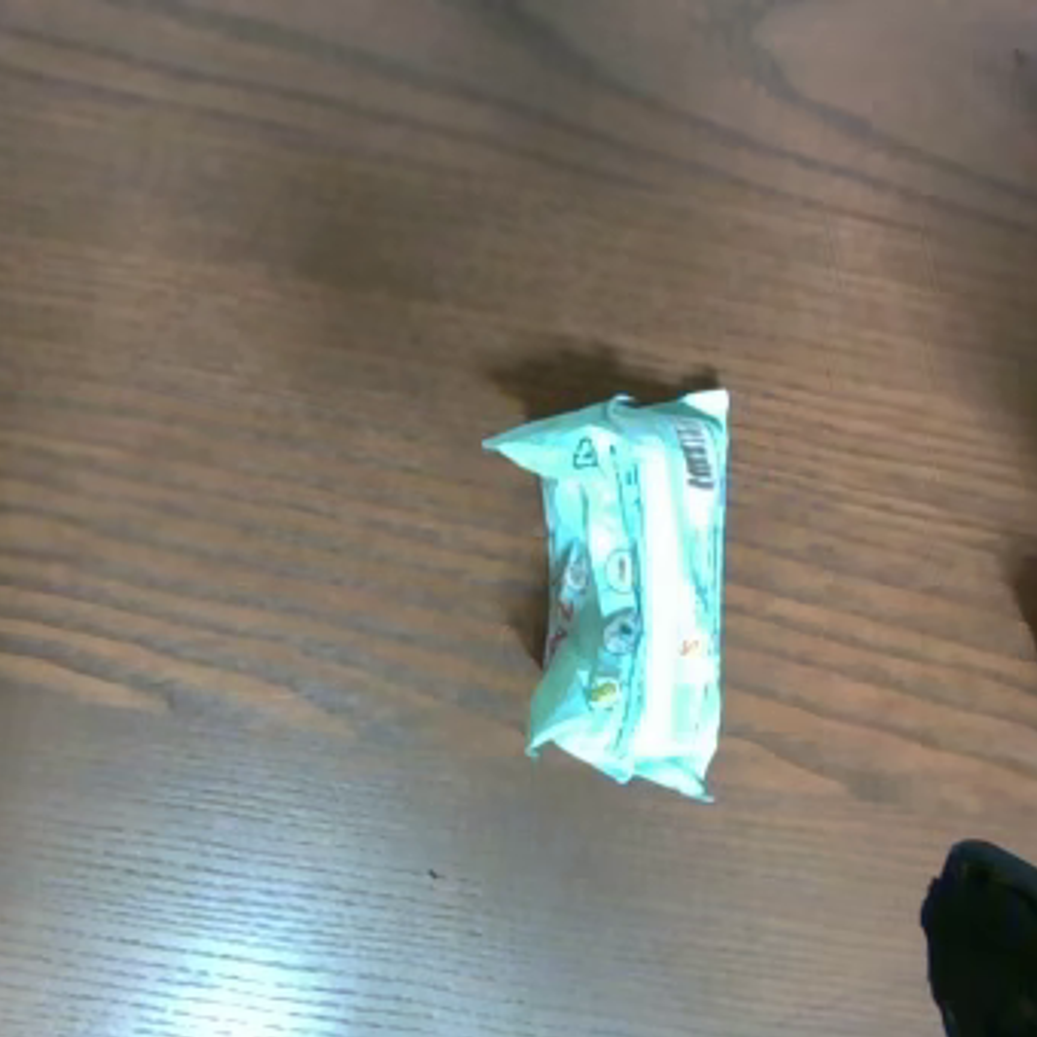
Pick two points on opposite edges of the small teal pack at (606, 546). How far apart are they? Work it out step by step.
Actual size ≈ 10.7 cm
Endpoints: (606, 404), (606, 773)
Apparent size = 773 - 404 = 369 px
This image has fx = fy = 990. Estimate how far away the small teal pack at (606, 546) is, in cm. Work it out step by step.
Distance = focal length · actual size / apparent size = 990 · 10.7 / 369 = 28.7 cm
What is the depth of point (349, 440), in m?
0.319
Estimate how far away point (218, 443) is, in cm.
31.7
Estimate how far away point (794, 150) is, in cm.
33.4
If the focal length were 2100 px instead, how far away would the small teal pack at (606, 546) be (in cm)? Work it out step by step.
Distance = focal length · actual size / apparent size = 2100 · 10.7 / 369 = 60.9 cm
